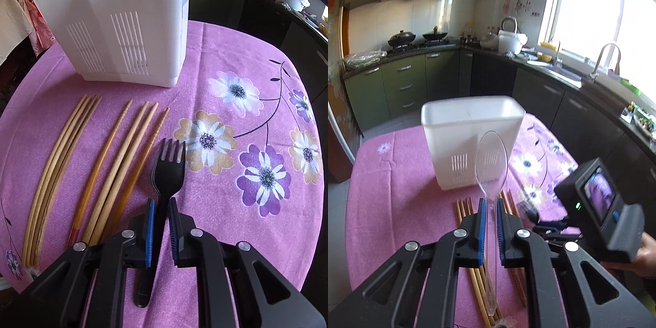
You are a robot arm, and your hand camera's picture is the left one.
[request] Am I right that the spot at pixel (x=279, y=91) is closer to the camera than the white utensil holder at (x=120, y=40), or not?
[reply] Nope
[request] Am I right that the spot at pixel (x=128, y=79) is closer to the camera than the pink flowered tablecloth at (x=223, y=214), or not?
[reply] Nope
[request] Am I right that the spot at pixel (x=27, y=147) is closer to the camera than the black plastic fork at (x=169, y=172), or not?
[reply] Nope
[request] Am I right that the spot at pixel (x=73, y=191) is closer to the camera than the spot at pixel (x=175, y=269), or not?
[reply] Nope
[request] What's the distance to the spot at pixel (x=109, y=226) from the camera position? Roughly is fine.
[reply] 125 millimetres
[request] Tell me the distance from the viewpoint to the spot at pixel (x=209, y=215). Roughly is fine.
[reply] 126 millimetres
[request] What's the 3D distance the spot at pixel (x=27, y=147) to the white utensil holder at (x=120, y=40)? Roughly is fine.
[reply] 182 millimetres
